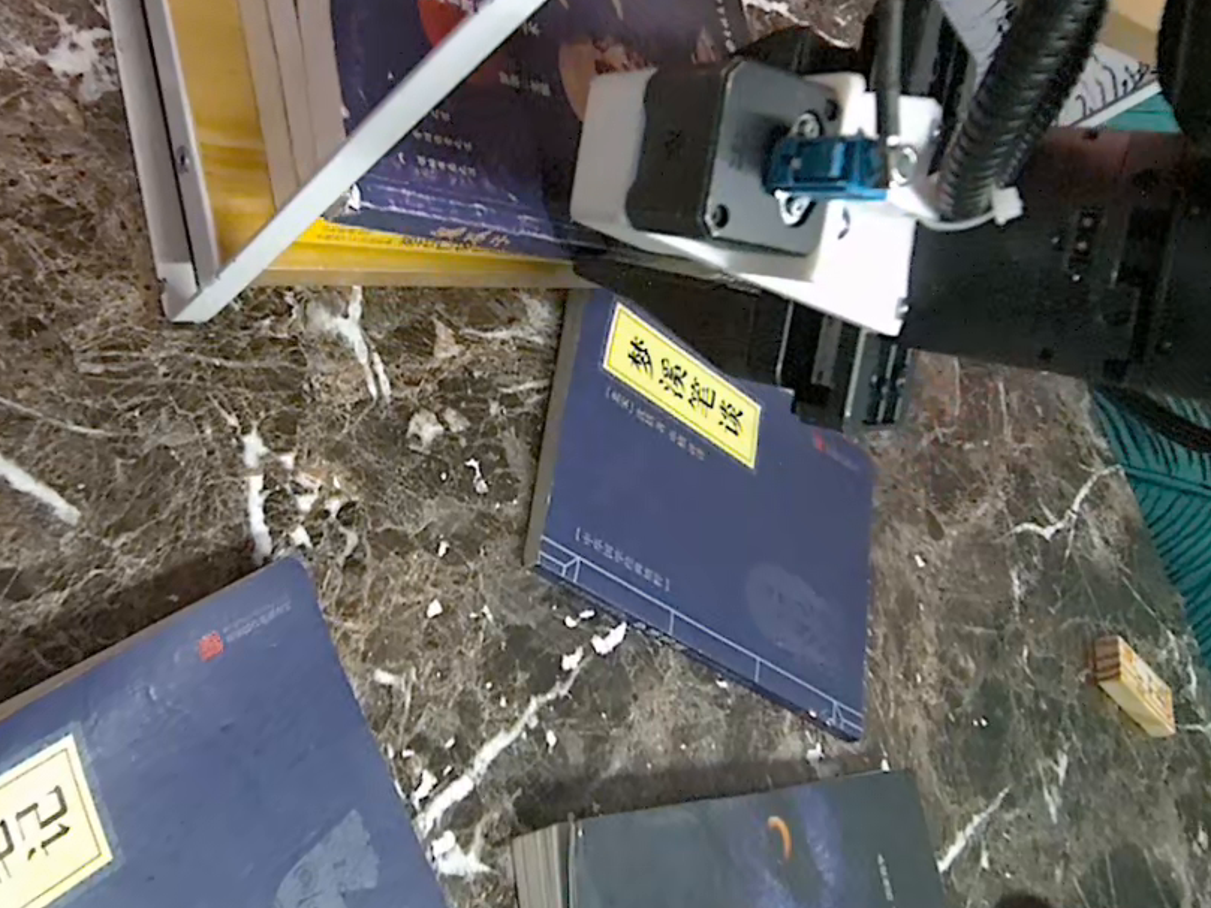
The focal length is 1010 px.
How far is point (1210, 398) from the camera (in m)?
0.224
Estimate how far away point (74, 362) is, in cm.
29.0
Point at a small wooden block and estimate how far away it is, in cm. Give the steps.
Position in the image: (1121, 673)
Edge pixels: (1092, 648), (1174, 731)
Size in pixels = sqrt((1174 - 1092)^2 + (731 - 648)^2) = 117 px
Real size ≈ 6.9 cm
Depth = focal length * real size / size in pixels = 1010 * 6.9 / 117 = 59.6 cm
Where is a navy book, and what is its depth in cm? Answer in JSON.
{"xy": [163, 823], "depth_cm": 25.2}
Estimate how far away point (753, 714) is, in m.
0.410
